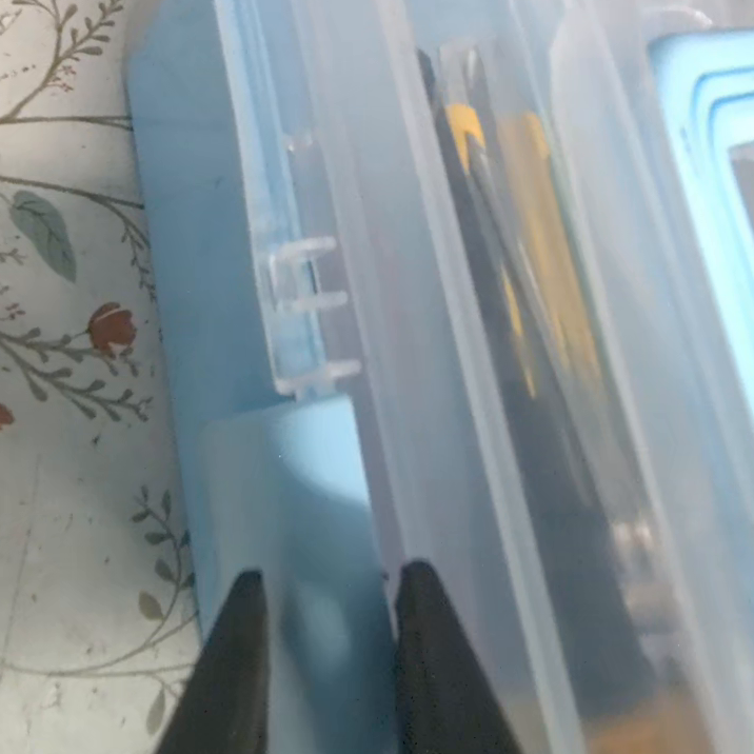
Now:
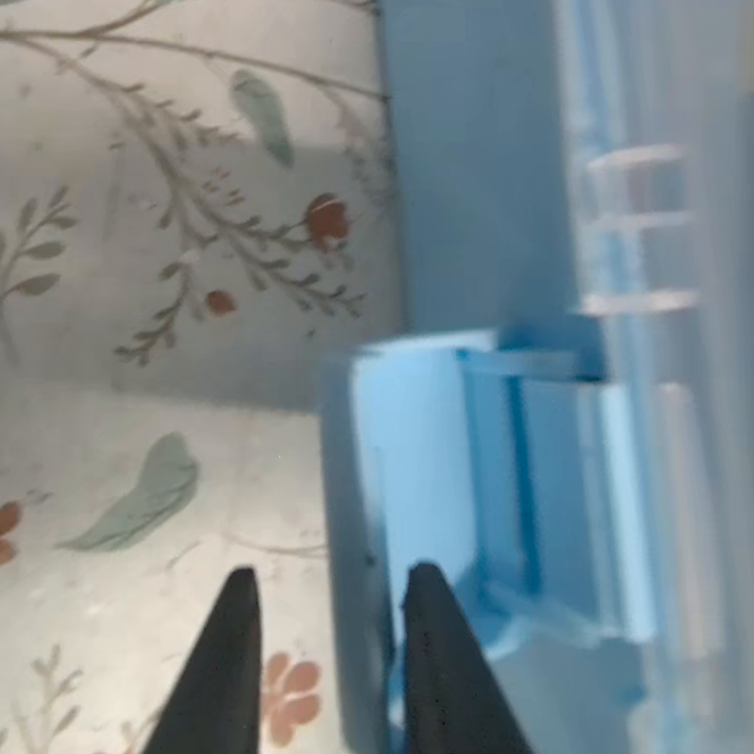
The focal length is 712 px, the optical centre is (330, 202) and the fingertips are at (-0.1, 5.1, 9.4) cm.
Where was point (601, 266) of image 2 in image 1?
[295, 348]
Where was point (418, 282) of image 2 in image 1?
[178, 383]
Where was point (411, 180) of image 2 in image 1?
[165, 288]
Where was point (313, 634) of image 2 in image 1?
out of view
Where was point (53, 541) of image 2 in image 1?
out of view
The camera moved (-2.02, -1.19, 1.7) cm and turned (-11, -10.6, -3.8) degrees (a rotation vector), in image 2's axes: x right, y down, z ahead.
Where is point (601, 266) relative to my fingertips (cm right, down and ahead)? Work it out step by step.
Same point in image 1: (295, 348)
Lens distortion: small
Corrected for the turn = (295, 348) rotated by (11, 10.6, 3.8) degrees = (422, 211)
Disparity in x = 422 - 601 = -179 px
Pixels from centre = 422 - 330 = 92 px
Depth = (focal length × move right - pixels from centre × move ahead) / disparity = (712 × (-2.02) - 92 × 1.7) / (-179) = (-1438.24 - 156.4) / (-179) = -1594.64 / (-179) = 8.9 cm
Right of the camera = (x - centre x) × depth / focal length = (601 - 330) × 8.9 / 712 = 3.4 cm
Down from the camera = (y - centre y) × depth / focal length = (266 - 202) × 8.9 / 712 = 0.8 cm
Offset = (right, down, depth) - fingertips = (3.4, 0.8, 8.9) - (-0.1, 5.1, 9.4) = (3.5, -4.3, -0.5) cm
Between the fingers? no
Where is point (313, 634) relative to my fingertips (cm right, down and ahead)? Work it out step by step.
Same point in image 1: out of view, so can't triangulate
Depth by eye ≈ 15.1 cm
Right of the camera ≈ -0.4 cm
Down from the camera ≈ 8.6 cm
Offset = (right, down, depth) - fingertips = (-0.4, 8.6, 15.1) - (-0.1, 5.1, 9.4) = (-0.3, 3.5, 5.7) cm
Between the fingers? no
